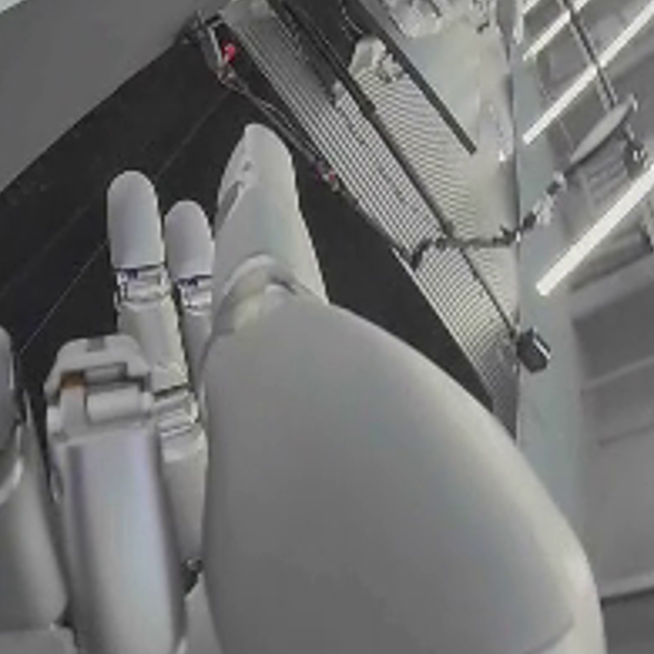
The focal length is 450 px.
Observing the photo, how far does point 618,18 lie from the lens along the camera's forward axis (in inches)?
140.31

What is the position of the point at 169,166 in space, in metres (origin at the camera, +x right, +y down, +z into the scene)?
(-0.350, -0.282, 0.938)

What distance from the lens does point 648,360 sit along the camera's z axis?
2.577m

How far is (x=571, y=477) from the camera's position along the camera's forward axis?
99.23 inches

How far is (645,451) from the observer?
92.87 inches

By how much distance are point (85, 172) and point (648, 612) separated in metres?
2.486

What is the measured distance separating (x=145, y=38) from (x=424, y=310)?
1044 mm

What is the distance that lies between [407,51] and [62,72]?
50.7 centimetres

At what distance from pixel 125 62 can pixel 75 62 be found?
16.8 cm

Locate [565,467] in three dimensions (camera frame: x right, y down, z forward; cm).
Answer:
(144.0, 70.4, 249.4)

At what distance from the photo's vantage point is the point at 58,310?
0.796 meters

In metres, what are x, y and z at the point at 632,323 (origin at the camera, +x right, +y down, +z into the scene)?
(2.161, 0.012, 2.786)

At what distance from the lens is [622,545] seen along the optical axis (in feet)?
7.242

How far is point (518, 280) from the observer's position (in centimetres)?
255.8

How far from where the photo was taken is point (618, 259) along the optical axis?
2.985 metres

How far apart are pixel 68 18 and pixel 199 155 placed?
2.254 feet

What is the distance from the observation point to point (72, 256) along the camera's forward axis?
808 millimetres
